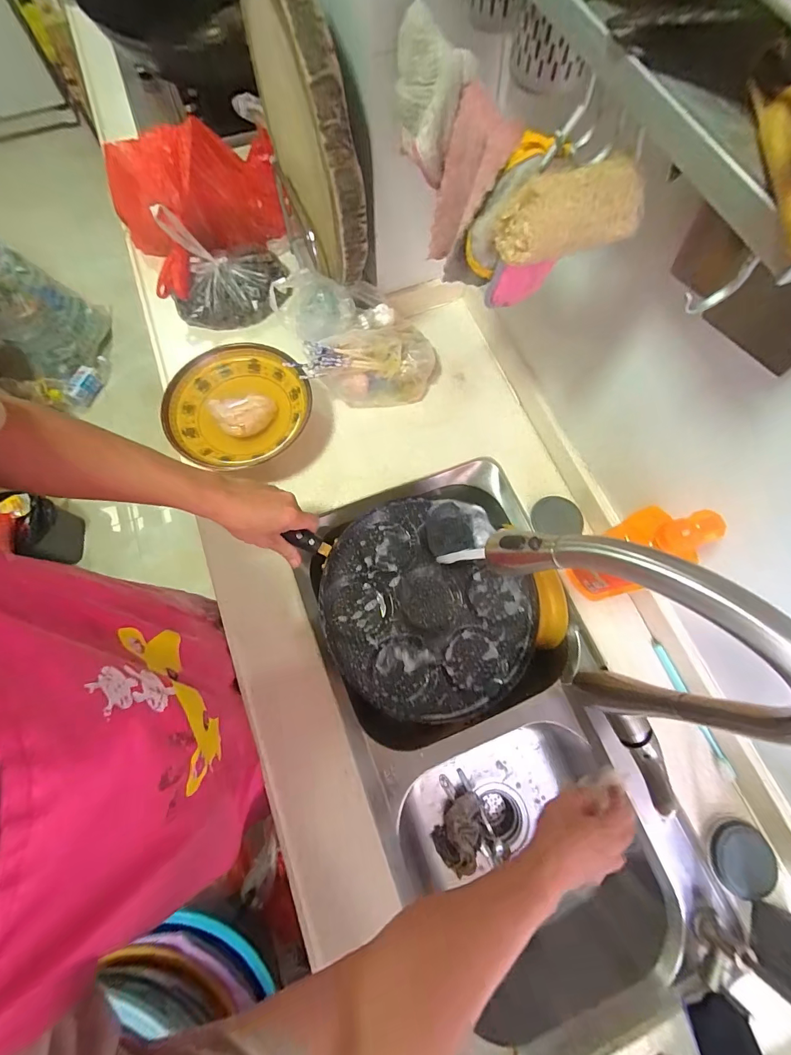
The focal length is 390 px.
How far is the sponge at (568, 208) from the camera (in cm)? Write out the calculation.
Edge pixels: (493, 230), (644, 196)
Physical size ~ 11.8 cm
Apparent size = sqrt((644 - 493)**2 + (230 - 196)**2) = 155 px
Distance = focal length * physical size / apparent size = 390 * 11.8 / 155 = 29.7 cm
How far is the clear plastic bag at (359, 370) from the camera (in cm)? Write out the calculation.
Edge pixels: (300, 373), (438, 356)
Physical size ~ 24.3 cm
Apparent size = sqrt((438 - 300)**2 + (373 - 356)**2) = 139 px
Distance = focal length * physical size / apparent size = 390 * 24.3 / 139 = 68.2 cm
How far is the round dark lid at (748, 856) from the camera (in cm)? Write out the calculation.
Edge pixels: (744, 820), (744, 901)
Physical size ~ 10.4 cm
Apparent size = 901 - 820 = 81 px
Distance = focal length * physical size / apparent size = 390 * 10.4 / 81 = 50.1 cm
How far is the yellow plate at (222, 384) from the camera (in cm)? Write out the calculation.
Edge pixels: (160, 407), (312, 407)
Physical size ~ 25.1 cm
Apparent size = 312 - 160 = 152 px
Distance = focal length * physical size / apparent size = 390 * 25.1 / 152 = 64.4 cm
